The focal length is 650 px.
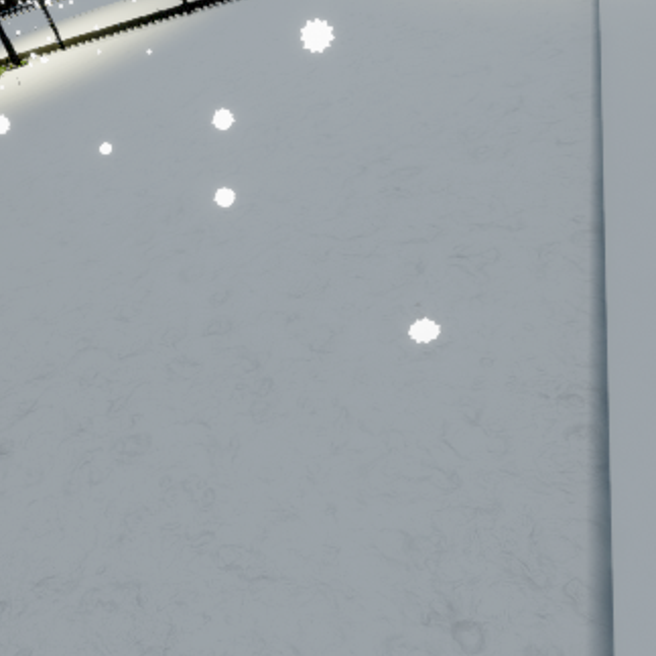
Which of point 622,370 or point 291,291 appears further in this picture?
point 291,291

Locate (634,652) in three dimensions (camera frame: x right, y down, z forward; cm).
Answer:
(98, 104, 249)

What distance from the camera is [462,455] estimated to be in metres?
3.42

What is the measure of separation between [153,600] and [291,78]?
7.80 m

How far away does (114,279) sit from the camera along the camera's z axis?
5804 mm

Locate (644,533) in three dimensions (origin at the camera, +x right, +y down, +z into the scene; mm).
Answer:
(1160, 741, 2783)

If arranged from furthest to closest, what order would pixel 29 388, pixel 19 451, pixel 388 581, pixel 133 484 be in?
1. pixel 29 388
2. pixel 19 451
3. pixel 133 484
4. pixel 388 581

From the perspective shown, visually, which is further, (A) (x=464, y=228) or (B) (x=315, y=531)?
(A) (x=464, y=228)

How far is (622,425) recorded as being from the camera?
3.16 metres

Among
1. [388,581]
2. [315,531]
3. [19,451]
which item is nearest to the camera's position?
[388,581]

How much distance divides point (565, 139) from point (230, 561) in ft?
14.1

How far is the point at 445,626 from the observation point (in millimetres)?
2833

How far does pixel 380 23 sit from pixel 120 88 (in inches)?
210

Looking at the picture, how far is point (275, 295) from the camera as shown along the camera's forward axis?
4.92 m

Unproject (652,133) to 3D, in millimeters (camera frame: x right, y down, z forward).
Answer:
(2345, -1462, 5007)

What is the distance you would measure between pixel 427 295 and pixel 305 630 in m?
2.24

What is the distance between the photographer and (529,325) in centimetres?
401

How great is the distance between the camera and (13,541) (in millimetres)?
3692

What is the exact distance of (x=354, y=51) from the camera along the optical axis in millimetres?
9344

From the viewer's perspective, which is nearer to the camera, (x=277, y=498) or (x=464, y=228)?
(x=277, y=498)

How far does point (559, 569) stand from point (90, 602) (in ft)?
7.04

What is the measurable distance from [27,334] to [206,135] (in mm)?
4007

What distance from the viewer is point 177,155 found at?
798 cm
